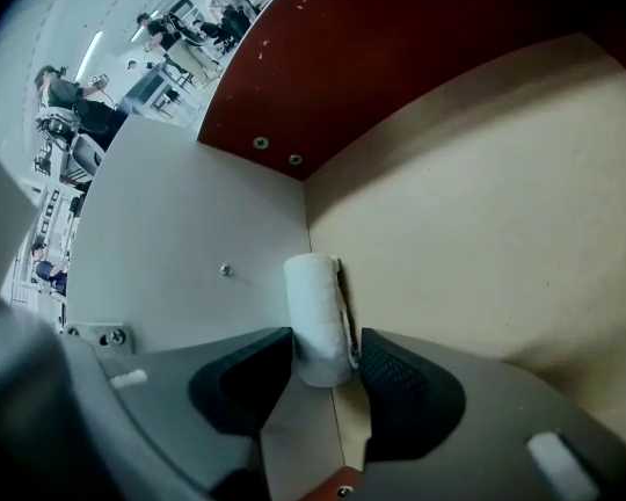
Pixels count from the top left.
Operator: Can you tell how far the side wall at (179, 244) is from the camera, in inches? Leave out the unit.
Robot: 3.6
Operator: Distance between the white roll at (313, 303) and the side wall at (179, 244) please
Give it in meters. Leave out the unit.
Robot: 0.087
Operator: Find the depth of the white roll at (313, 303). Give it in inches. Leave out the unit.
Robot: 4.0
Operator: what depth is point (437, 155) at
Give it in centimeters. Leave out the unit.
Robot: 7.3
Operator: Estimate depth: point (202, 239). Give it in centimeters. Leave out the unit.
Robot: 10.0
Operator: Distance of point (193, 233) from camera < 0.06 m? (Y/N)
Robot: N
